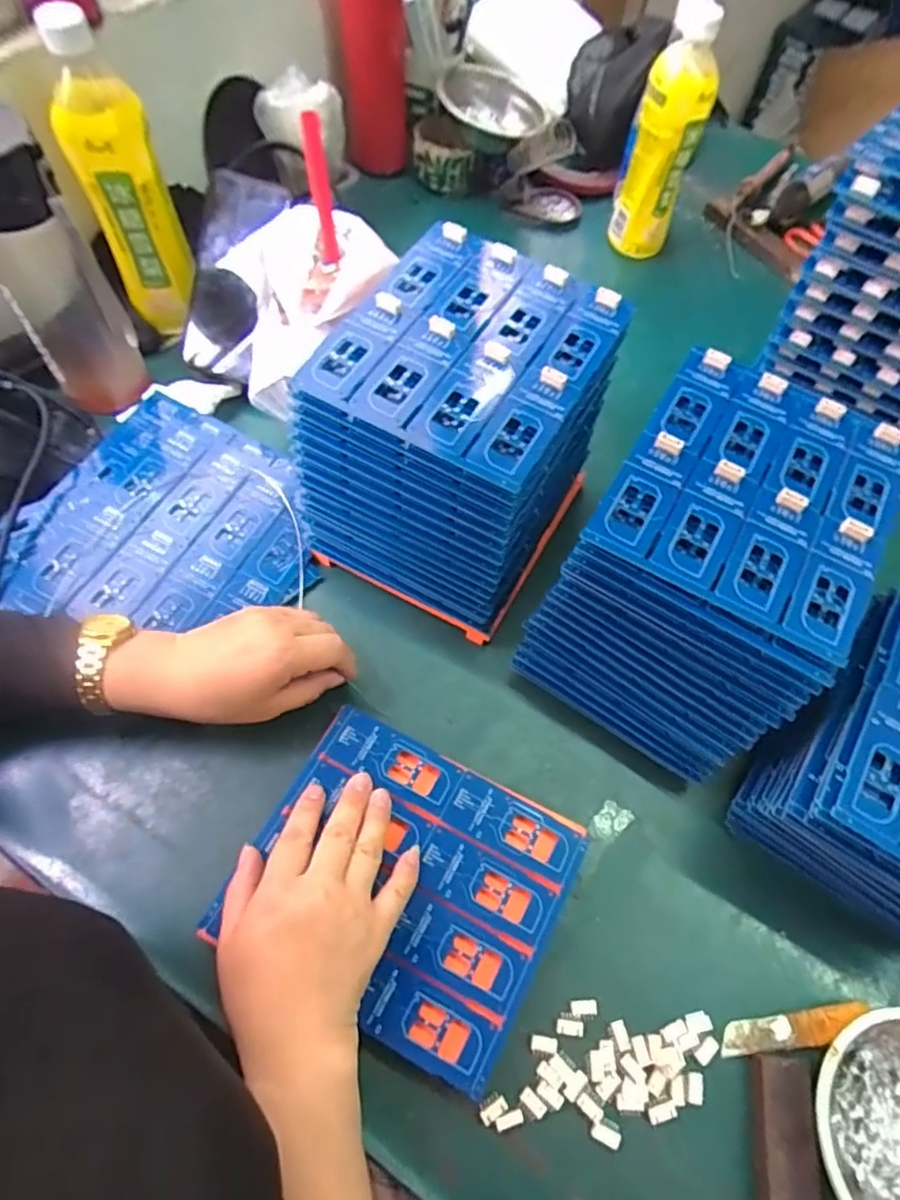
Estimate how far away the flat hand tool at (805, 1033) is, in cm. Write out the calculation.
Edges: (722, 1036), (869, 1012)
Real size parallel to the image plane ≈ 9.4 cm
Apparent size = sqrt((869 - 722)^2 + (1036 - 1012)^2) = 149 px
Focal length ≈ 620 px
Distance from the camera = focal length * real size / apparent size = 620 * 9.4 / 149 = 39.1 cm
